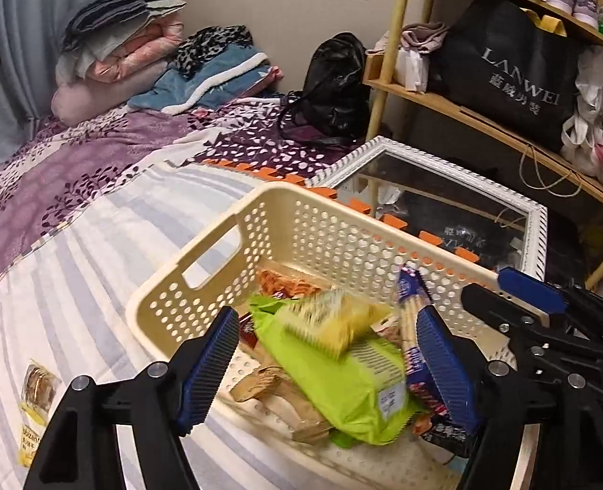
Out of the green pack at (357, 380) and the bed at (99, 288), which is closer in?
green pack
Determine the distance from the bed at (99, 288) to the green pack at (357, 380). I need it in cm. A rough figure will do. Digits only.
33
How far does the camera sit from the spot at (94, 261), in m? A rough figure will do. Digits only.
0.35
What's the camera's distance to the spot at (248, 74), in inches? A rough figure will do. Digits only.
39
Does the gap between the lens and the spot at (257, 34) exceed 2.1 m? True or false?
false
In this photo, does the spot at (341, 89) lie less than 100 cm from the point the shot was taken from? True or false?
true
